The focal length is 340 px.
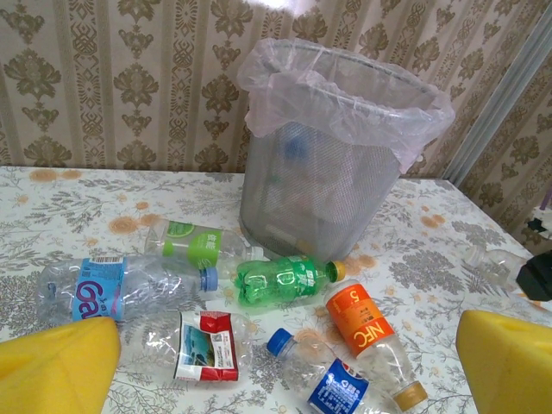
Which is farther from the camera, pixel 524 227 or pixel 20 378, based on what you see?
pixel 524 227

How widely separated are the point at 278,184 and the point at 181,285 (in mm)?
179

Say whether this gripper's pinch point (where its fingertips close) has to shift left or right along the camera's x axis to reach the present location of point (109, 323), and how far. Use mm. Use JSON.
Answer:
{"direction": "left", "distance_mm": 49}

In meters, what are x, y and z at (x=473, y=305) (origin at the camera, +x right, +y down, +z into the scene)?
(0.330, 0.166, 0.564)

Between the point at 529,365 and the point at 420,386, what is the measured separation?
0.375m

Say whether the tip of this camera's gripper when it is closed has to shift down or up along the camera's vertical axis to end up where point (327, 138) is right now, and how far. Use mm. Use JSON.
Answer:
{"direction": "up", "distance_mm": 111}

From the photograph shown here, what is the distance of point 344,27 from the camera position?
0.608 meters

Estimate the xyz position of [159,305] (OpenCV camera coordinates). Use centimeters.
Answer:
(-14.5, 11.9, 40.7)

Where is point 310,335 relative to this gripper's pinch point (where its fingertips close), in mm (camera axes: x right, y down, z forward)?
(41, 136, 350)

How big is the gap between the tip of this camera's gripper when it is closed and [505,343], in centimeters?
5.3

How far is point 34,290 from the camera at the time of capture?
15.69 inches

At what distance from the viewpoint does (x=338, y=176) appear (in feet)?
1.359

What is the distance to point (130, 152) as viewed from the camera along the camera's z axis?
619 millimetres

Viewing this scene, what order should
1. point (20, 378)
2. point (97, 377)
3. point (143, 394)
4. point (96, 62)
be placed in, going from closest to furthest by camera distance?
point (20, 378), point (97, 377), point (143, 394), point (96, 62)

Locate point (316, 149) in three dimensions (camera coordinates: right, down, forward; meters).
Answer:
(0.043, -0.067, 0.387)

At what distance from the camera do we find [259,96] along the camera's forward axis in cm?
39.0

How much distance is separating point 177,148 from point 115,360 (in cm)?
59.5

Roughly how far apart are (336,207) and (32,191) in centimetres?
47.4

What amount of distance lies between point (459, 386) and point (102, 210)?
0.573 m

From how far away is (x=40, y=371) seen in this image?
6.7cm

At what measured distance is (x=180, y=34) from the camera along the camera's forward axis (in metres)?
0.526

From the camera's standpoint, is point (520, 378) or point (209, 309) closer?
point (520, 378)

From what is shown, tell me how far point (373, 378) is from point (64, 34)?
62.2 cm

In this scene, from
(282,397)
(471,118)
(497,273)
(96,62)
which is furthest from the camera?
(471,118)

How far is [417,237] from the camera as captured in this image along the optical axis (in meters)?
0.684

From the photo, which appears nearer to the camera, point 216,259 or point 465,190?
point 216,259

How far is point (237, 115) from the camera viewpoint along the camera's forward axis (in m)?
0.647
